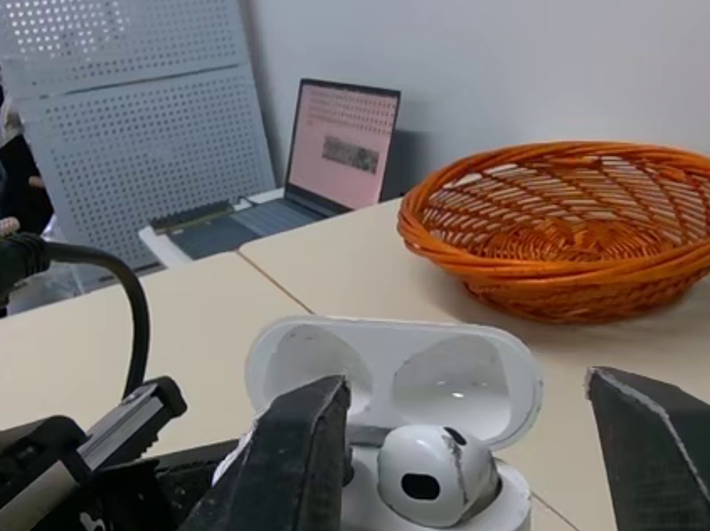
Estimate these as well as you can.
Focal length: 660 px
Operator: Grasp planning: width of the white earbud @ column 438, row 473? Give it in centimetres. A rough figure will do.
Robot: Around 2 cm across.
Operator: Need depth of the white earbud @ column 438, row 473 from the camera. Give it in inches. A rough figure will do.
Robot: 4 in from the camera.
